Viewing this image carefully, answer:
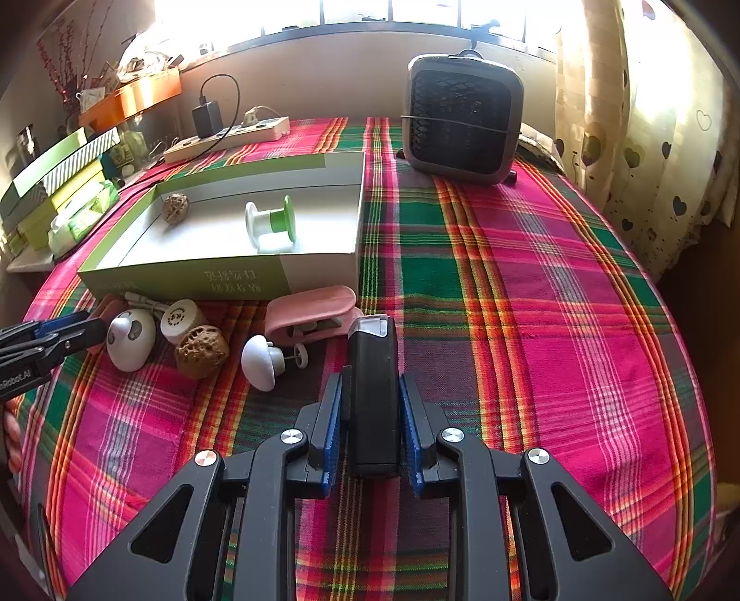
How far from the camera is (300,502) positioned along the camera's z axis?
96 mm

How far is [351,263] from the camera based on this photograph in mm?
137

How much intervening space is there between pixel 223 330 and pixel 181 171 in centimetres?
38.3

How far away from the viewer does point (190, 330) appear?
0.124 m

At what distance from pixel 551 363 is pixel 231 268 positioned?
184mm

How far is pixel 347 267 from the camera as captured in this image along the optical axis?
0.457 ft

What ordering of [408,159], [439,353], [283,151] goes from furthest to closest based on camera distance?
[283,151] > [408,159] > [439,353]

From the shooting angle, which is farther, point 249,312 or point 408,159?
point 408,159

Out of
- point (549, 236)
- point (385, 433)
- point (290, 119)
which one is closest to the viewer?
point (385, 433)

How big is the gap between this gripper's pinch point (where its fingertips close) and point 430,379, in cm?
2.9

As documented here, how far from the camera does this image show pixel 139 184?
35.0cm

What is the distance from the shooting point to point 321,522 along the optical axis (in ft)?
0.298

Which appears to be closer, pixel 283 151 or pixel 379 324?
pixel 379 324

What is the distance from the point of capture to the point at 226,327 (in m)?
0.153

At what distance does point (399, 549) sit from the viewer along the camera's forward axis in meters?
0.083

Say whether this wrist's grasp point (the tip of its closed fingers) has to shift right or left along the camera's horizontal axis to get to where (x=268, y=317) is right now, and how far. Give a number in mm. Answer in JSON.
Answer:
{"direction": "left", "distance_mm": 50}

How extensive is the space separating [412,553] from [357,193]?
0.842 feet

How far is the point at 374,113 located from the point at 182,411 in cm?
61.7

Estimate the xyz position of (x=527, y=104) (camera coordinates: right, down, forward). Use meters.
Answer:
(0.340, -0.439, 0.416)

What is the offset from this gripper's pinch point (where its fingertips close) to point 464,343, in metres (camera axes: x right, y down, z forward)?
(0.050, -0.019, 0.014)

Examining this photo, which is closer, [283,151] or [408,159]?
[408,159]

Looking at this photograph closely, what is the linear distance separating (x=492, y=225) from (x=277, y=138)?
37.1 cm

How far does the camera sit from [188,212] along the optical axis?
0.763ft

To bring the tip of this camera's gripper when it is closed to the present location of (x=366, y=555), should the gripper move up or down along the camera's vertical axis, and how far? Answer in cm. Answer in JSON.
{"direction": "down", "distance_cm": 6.0}

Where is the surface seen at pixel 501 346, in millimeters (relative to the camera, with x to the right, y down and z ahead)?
(72, 19, 141)

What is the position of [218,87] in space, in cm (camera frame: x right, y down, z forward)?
(-34.8, -52.3, 44.3)

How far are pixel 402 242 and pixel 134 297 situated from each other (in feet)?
0.643
